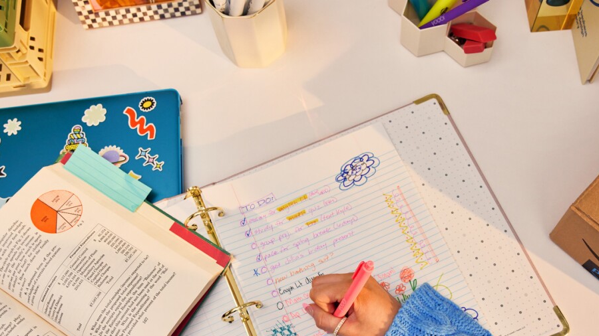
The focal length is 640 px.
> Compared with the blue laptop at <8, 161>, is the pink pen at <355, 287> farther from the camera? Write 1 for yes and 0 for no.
0
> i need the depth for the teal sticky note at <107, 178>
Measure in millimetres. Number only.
602
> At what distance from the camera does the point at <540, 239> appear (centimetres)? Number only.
58.3
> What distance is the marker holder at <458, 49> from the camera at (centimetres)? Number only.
62.3
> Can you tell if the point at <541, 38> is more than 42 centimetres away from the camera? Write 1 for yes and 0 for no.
1
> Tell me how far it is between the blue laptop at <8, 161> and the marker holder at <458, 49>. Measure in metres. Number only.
0.457
